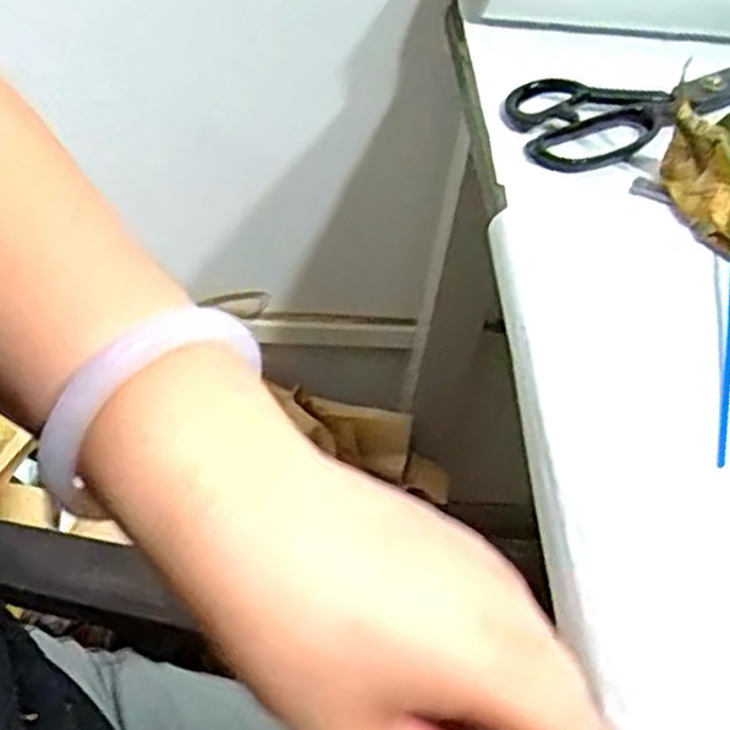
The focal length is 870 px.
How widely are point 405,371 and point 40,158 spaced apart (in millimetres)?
599

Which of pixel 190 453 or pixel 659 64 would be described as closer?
pixel 190 453

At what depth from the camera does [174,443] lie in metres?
0.253

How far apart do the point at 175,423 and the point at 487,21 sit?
0.448 metres

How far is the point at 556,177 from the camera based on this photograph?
487 mm

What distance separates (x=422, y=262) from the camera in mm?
810

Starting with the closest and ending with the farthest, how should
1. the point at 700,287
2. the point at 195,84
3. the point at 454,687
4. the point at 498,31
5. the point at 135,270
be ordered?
the point at 454,687, the point at 135,270, the point at 700,287, the point at 498,31, the point at 195,84

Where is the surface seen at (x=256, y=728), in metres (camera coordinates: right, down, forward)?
(-0.050, 0.167, 0.391)

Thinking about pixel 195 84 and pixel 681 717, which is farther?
pixel 195 84

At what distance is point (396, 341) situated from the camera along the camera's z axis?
0.870m

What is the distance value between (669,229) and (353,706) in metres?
0.329

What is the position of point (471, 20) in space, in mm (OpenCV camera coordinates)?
(71, -233, 608)

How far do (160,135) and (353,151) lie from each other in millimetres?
193

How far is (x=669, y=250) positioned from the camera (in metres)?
0.467

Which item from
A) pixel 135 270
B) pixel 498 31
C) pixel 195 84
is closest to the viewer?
pixel 135 270

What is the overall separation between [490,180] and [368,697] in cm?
32.7

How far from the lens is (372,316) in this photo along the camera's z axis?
85.9cm

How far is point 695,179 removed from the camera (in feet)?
1.507

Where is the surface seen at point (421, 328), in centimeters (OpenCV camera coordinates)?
(5.4, -3.5, 86.2)

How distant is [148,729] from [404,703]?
19.3 centimetres

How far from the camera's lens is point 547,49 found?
619 millimetres

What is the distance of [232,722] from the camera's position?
39.4 centimetres

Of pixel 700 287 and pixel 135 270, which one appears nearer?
pixel 135 270
